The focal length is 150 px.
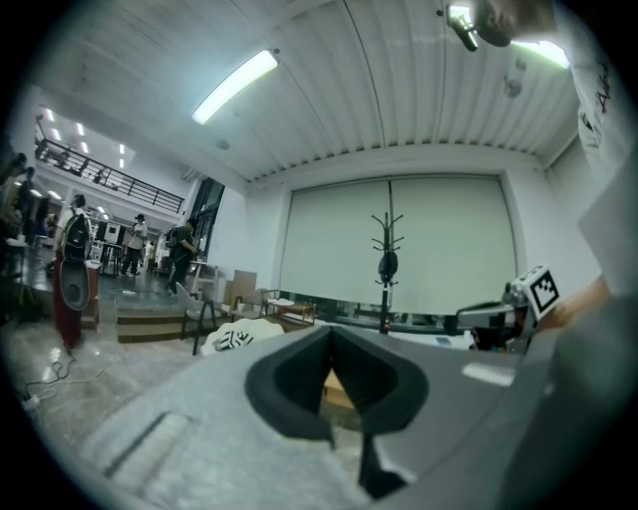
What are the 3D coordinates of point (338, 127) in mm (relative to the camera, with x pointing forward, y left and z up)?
(1627, -171, 1583)

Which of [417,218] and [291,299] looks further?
[291,299]

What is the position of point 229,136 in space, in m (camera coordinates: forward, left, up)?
(1.681, 1.402, 1.671)

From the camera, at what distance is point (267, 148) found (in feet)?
6.587

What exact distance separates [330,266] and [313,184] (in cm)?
146.2

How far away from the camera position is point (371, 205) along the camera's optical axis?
206.5cm

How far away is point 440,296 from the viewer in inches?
58.92

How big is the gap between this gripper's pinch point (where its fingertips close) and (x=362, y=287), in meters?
1.919

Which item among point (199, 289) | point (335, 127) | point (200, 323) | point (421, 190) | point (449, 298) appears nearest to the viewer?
point (200, 323)

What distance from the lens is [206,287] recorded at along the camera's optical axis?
2628mm

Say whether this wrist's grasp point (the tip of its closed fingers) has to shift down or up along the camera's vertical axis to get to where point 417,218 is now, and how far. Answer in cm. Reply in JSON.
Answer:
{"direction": "up", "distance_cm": 46.6}

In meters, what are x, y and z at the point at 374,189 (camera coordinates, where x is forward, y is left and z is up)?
(2.087, -0.729, 0.898)

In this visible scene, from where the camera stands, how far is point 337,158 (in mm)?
2100

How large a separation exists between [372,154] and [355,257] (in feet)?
4.892

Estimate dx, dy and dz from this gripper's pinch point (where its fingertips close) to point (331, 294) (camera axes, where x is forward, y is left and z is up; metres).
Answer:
(1.959, -0.082, -0.571)

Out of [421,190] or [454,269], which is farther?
[421,190]

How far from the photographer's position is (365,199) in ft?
6.952

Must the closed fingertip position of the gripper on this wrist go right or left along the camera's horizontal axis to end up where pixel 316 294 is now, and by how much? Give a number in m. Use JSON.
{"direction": "left", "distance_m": 0.134}

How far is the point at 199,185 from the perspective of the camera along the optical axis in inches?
211.67

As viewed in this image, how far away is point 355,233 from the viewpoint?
6.851 feet

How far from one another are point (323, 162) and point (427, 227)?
70.50 inches

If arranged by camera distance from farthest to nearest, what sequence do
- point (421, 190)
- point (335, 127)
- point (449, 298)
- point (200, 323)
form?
point (421, 190), point (335, 127), point (449, 298), point (200, 323)

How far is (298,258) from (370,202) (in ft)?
4.576

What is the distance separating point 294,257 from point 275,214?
0.829 m

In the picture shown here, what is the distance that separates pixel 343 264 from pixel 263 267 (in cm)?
132.3

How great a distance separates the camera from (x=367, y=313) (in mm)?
2184

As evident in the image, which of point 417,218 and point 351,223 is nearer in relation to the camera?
point 417,218
